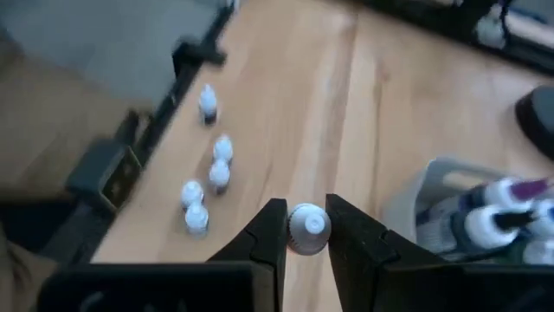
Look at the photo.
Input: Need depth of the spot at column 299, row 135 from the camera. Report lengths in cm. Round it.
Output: Looks like 32 cm.
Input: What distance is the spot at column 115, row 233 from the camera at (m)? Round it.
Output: 0.23 m, roughly.
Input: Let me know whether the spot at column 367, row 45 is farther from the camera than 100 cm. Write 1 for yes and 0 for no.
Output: 0
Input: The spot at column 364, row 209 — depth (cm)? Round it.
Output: Around 29 cm.
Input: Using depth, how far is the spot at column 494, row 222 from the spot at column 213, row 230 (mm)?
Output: Roughly 216 mm in a straight line.
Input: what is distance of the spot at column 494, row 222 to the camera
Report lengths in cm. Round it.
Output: Roughly 19 cm.
